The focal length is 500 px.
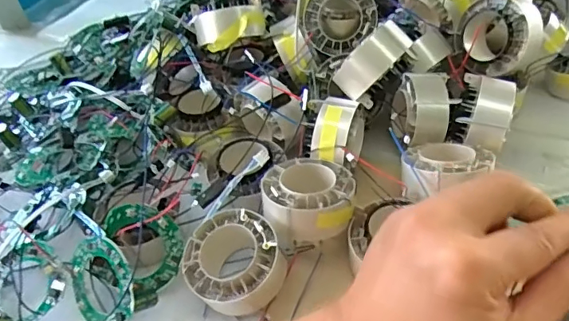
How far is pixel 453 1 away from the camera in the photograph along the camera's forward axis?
1.411 ft

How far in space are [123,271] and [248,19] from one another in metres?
0.249

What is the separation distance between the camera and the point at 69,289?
36.4 centimetres

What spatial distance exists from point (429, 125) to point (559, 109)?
0.159 m

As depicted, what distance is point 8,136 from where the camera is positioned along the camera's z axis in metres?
0.471

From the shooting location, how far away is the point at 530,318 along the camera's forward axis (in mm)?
227

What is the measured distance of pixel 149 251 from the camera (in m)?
0.393

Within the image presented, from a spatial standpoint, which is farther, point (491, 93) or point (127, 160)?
point (127, 160)

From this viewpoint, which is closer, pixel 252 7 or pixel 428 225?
pixel 428 225

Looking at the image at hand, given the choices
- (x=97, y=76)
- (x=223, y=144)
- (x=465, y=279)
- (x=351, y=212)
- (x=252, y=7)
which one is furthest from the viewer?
(x=97, y=76)

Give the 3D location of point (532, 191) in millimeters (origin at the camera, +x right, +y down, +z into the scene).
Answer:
(121, 15, 243)

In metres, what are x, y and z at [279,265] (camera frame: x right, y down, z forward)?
(-0.004, 0.072, 0.349)

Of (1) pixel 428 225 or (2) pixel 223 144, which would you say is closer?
(1) pixel 428 225

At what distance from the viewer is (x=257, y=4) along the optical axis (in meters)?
0.474

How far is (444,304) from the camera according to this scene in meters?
0.210

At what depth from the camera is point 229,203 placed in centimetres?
38.3

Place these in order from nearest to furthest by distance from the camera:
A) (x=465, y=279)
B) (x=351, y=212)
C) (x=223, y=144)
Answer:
(x=465, y=279) → (x=351, y=212) → (x=223, y=144)

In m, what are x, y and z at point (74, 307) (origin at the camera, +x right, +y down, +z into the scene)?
(-0.149, 0.104, 0.362)

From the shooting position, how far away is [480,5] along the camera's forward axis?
0.429 meters

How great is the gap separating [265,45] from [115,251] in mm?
240

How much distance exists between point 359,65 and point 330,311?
0.203m

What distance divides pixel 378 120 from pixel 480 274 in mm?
260

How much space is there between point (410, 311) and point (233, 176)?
194 mm
